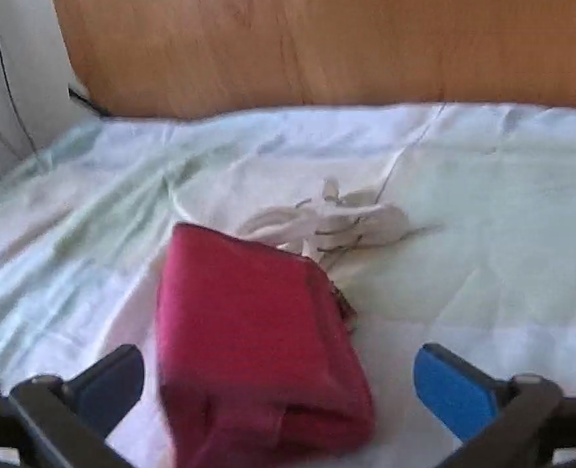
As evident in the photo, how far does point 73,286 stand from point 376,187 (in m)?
0.194

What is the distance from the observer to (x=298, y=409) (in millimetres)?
143

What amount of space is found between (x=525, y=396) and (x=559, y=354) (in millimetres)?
91

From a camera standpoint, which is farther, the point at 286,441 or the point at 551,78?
the point at 551,78

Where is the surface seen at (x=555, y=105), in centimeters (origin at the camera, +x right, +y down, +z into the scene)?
(21.4, -10.3, 34.5)

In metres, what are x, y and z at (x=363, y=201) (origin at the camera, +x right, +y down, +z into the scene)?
(0.043, -0.019, 0.277)

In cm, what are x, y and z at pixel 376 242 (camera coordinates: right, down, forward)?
(4.4, 0.4, 24.5)

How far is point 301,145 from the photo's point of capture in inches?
15.15

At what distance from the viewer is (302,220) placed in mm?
239

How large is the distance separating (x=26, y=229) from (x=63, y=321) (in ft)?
0.610

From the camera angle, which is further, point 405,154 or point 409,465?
point 405,154

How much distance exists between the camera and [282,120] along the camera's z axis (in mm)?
433

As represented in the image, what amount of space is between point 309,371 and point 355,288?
0.081m

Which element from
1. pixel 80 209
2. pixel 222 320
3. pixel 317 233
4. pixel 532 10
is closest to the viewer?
pixel 222 320

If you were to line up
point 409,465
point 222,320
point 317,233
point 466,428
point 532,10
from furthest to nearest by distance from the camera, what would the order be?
point 532,10, point 317,233, point 222,320, point 409,465, point 466,428

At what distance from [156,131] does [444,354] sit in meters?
0.465

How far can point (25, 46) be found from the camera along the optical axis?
1.961 feet

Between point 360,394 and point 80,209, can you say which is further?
point 80,209

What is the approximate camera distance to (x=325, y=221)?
0.791 feet

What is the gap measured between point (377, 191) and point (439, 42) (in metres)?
0.165

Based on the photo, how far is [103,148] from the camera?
543 mm

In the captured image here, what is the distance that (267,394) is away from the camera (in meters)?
0.138

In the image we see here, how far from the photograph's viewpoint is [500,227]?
8.99 inches
